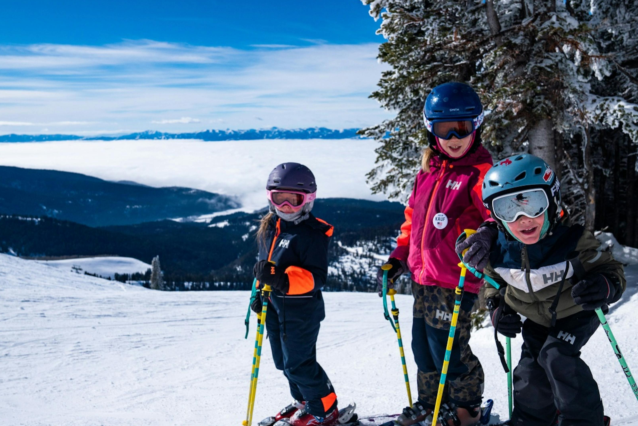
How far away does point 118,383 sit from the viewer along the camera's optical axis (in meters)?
8.09

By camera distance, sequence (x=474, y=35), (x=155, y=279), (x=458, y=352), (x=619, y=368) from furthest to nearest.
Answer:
1. (x=155, y=279)
2. (x=474, y=35)
3. (x=619, y=368)
4. (x=458, y=352)

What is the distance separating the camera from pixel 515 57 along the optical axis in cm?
753

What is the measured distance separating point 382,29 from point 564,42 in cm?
375

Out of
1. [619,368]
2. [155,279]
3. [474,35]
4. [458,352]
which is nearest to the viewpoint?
[458,352]

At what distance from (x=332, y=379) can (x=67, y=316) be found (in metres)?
10.6

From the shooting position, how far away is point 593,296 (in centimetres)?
258

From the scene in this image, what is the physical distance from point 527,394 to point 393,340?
7144 millimetres

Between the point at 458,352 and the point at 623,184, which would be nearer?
the point at 458,352

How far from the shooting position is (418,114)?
34.2 feet

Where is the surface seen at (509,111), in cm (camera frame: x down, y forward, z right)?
(-166, 732, 312)

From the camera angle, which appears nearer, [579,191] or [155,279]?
[579,191]

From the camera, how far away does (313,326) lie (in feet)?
13.2

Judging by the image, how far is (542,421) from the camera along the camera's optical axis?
319cm

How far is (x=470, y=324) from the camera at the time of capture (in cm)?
356

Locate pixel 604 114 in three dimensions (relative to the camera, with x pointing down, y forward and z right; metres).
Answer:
(-1.60, 7.23, 4.65)

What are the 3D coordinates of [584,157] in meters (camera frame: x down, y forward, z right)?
(-1.17, 9.46, 5.64)

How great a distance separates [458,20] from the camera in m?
9.32

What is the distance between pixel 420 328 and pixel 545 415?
1056mm

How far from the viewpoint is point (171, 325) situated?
13.3m

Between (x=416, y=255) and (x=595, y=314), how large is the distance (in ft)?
4.24

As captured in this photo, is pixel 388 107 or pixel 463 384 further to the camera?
pixel 388 107

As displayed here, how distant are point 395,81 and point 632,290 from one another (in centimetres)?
566
